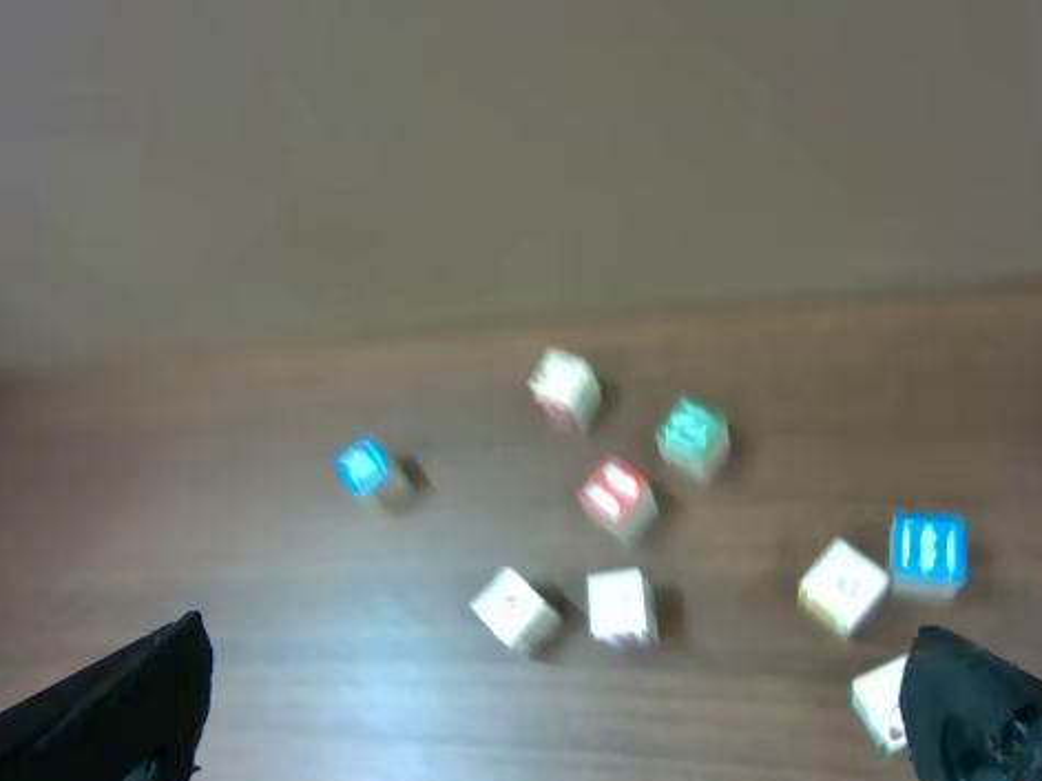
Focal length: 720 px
If a visual-servo error is the green-topped cube at (693, 441)'s pixel position minus the blue cube at (925, 540)'s, does the x part of that error point right or left?
A. right
B. left
B
If this photo were rotated 180 degrees, which side of the blue cube at (925, 540) would the green-topped cube at (693, 441) be on: left or right?
A. left
B. right
B
